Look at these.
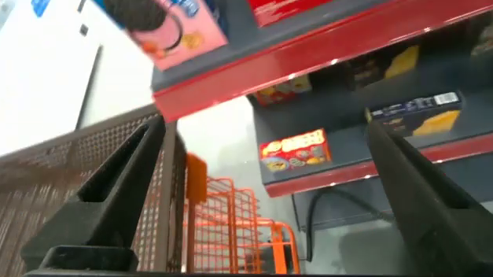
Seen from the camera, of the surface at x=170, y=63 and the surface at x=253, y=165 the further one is the surface at x=253, y=165.
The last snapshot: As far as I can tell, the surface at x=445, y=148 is 58cm from the camera.
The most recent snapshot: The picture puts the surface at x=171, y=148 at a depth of 41cm.
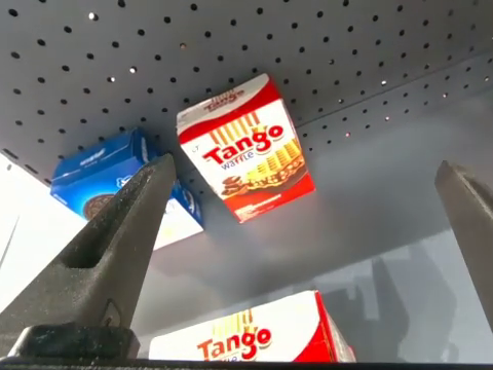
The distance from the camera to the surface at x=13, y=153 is 37cm.
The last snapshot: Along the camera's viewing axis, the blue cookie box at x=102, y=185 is 35cm out.
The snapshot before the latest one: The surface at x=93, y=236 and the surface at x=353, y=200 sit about 107cm from each other.
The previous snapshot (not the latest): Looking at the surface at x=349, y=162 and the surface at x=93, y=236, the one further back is the surface at x=349, y=162.
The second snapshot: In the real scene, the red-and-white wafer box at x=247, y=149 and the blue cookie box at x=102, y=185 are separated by 15cm, point to point.
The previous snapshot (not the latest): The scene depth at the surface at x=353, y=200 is 101cm.
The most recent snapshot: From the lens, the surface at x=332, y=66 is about 35cm away.
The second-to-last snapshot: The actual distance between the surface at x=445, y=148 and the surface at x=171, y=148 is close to 60cm.
